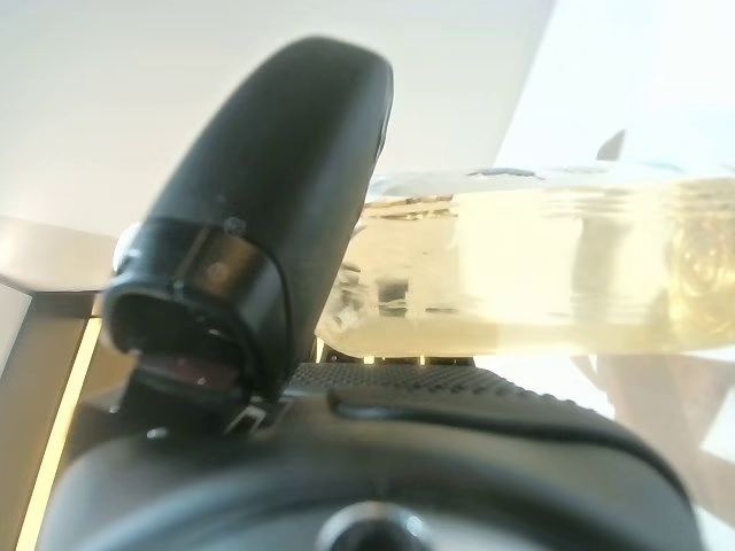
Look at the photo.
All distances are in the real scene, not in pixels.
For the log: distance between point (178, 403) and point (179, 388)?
0.1 inches

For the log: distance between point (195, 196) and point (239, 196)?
0.3 inches

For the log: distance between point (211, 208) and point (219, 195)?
0.1 inches

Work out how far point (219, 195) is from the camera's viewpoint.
2.2 inches

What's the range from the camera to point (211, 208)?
2.2 inches

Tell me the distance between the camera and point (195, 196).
2.2 inches

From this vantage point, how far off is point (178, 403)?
2.2 inches

